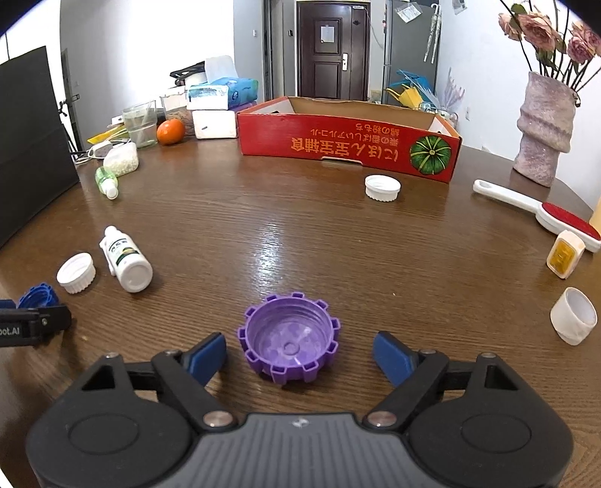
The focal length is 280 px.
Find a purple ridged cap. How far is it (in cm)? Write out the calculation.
Location: (289, 336)
Opposite edges: (240, 342), (338, 333)
Span in the image = sqrt((338 - 240)^2 + (342 - 333)^2) = 98 px
Real span: about 5.2 cm
Depth = focal length * real span / span in the image = 280 * 5.2 / 98 = 14.9 cm
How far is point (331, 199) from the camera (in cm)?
29.5
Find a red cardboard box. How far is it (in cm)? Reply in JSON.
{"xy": [399, 139], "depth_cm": 32.8}
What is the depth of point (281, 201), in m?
0.292
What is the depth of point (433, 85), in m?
2.183
